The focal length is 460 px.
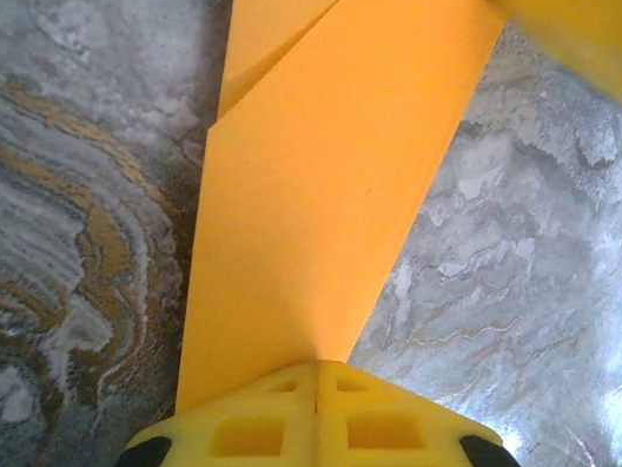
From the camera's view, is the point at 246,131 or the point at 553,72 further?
the point at 553,72

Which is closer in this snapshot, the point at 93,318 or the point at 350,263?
the point at 93,318

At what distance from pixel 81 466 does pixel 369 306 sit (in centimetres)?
5.8

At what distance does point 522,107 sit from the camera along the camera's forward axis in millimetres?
121

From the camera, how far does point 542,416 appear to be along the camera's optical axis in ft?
0.66

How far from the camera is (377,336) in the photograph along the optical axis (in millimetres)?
106

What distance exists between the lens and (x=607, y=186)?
0.18 meters

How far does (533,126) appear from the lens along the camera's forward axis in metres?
0.13

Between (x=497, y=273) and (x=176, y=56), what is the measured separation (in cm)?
11.1

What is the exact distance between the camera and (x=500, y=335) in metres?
0.15

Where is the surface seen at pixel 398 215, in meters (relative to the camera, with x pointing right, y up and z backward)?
(0.018, 0.004, -0.093)

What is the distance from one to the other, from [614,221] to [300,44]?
18.5 centimetres

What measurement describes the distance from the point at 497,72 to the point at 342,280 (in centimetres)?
6.5

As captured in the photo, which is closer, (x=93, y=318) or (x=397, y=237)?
(x=93, y=318)

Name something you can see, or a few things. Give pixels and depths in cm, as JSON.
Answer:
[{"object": "creased sheet", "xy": [323, 168], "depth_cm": 7.5}]

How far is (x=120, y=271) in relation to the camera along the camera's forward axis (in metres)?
0.06

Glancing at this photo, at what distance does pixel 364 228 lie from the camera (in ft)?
0.28

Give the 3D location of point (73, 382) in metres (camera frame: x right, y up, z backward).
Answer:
(-0.033, -0.020, -0.063)
